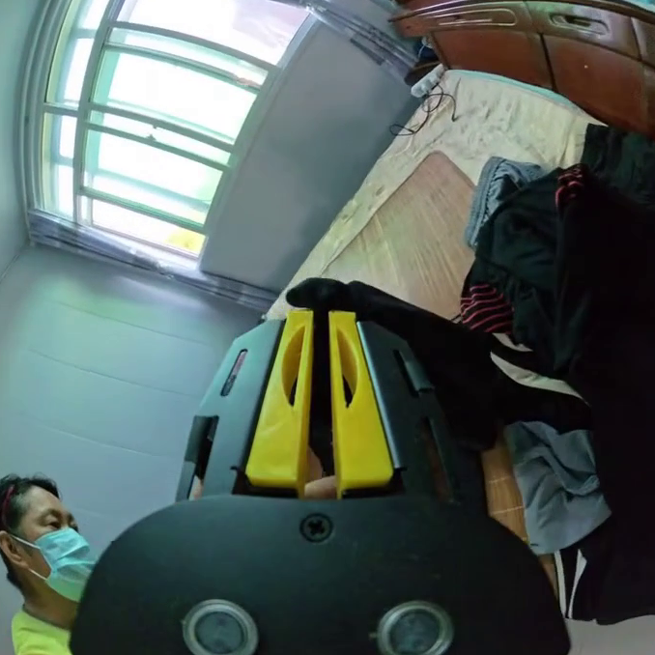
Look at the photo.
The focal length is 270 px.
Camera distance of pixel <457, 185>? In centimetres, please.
approx. 64 cm
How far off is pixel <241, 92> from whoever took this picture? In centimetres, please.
approx. 123 cm
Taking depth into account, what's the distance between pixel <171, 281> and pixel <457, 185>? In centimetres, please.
approx. 241 cm
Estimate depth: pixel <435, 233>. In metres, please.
approx. 0.68 m
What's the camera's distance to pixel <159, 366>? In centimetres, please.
approx. 189 cm
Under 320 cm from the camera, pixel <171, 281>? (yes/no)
yes
